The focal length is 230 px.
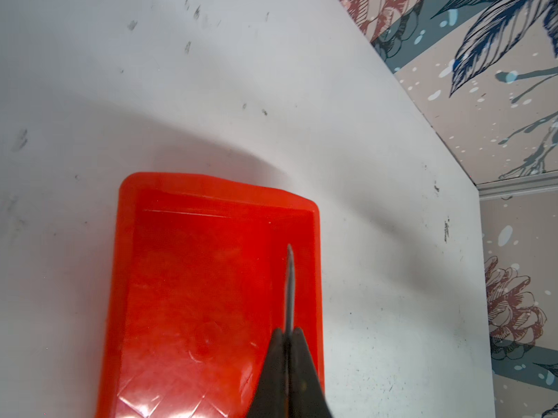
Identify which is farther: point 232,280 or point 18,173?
point 232,280

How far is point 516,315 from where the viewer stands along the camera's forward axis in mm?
630

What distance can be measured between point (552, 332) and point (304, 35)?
86.3 cm

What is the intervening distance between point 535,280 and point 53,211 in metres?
0.976

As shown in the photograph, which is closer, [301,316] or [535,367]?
[301,316]

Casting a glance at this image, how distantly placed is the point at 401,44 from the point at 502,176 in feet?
1.878

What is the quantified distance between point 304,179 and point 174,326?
17.9cm

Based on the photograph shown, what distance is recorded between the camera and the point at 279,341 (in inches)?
3.33

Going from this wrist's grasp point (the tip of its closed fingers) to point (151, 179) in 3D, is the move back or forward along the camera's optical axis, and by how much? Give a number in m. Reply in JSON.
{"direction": "forward", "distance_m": 0.021}

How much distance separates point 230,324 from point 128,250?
4.41 inches

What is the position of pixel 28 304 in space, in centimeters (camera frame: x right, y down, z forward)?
(-13.2, 4.7, 12.9)

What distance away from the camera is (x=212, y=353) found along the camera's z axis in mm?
180

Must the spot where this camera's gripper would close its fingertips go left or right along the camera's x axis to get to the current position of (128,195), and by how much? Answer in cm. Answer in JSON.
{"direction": "left", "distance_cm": 7.1}

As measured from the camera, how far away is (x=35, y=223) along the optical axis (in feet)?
0.438

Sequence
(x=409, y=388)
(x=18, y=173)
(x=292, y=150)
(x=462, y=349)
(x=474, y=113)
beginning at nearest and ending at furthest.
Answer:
(x=18, y=173)
(x=292, y=150)
(x=409, y=388)
(x=462, y=349)
(x=474, y=113)

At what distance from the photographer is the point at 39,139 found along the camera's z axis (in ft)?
0.453

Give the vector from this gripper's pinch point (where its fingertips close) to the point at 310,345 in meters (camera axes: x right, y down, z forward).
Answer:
(0.021, 0.044, 0.078)

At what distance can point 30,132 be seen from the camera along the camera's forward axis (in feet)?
0.447

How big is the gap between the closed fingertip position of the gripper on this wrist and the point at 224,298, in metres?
0.108

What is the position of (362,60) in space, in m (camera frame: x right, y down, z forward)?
(0.141, -0.233, 0.384)

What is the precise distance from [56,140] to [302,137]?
20.9 centimetres

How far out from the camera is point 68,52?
15.1cm

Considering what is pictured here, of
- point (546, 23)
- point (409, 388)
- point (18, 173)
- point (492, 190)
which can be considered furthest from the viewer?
point (492, 190)

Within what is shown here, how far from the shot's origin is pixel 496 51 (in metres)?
0.421

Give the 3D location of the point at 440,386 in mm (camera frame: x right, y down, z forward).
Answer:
(281, 287, 405)

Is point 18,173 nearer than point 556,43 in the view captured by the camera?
Yes

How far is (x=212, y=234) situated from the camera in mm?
190
